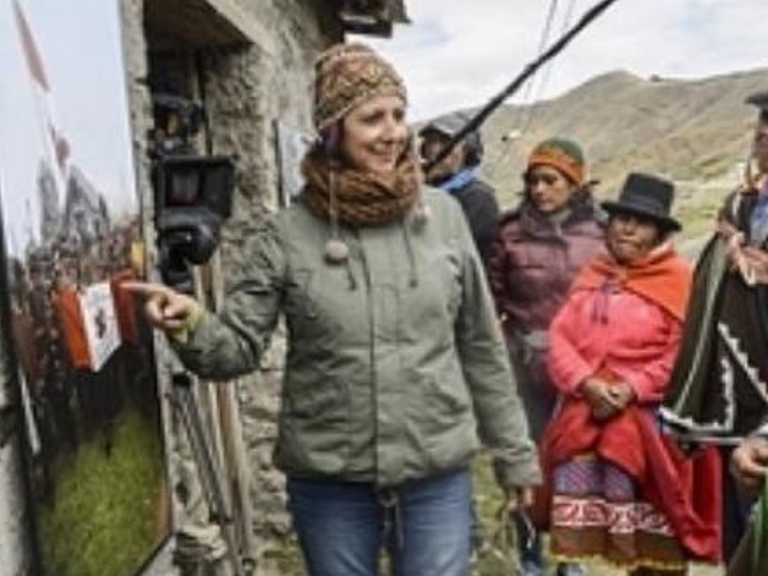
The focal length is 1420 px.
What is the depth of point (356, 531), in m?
2.818
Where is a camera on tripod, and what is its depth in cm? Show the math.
Position in the image: (185, 192)
Edges: (182, 97), (191, 293)
Size in the image = sqrt((191 - 182)^2 + (293 - 97)^2) = 196 px
Real size: about 44.0 cm
Distance = focal length * real size / size in the image = 1420 * 44.0 / 196 = 318.8 cm
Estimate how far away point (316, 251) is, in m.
2.716
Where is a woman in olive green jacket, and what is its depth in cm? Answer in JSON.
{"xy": [379, 427], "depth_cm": 271.6}
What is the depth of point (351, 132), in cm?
265.2
